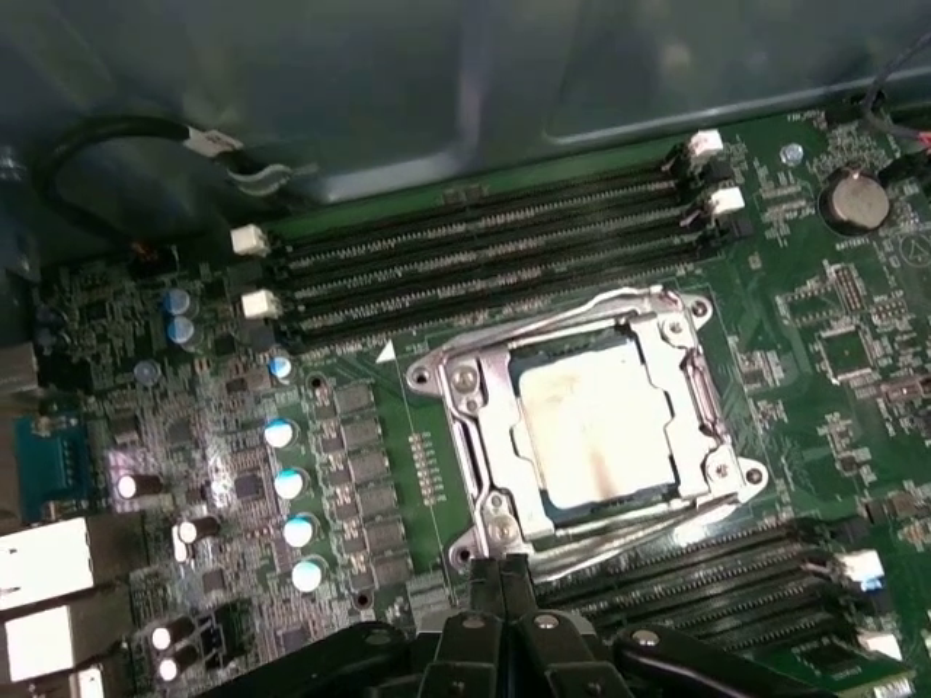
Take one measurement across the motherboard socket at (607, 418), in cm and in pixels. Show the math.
Real span ≈ 8.3 cm
Edge pixels: (463, 474), (710, 380)
Apparent span = √((710 - 463)² + (474 - 380)²) = 264 px
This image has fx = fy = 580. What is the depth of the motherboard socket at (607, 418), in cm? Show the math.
Depth = focal length · real span / apparent span = 580 · 8.3 / 264 = 18.2 cm
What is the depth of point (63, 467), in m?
0.163
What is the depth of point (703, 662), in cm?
9.8
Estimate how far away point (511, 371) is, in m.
0.178
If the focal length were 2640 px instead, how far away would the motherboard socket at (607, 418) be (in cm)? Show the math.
Depth = focal length · real span / apparent span = 2640 · 8.3 / 264 = 83.0 cm
